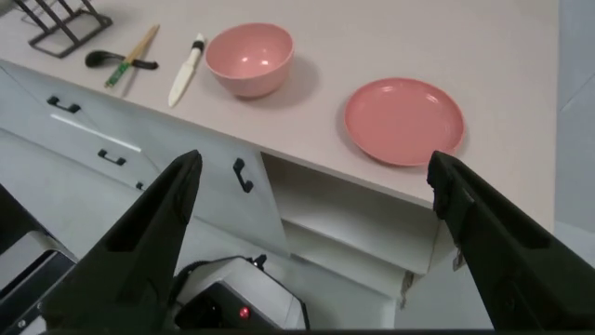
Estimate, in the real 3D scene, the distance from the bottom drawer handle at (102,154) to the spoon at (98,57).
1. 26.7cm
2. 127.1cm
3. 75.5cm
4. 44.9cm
4
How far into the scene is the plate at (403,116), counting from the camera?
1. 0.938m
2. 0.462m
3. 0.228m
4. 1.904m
2
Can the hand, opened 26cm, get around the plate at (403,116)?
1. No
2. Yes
2
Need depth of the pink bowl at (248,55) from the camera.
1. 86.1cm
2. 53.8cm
2
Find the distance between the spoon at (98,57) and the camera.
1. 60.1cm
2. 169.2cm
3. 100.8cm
1
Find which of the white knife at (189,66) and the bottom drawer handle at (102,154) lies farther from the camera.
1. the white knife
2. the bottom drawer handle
2
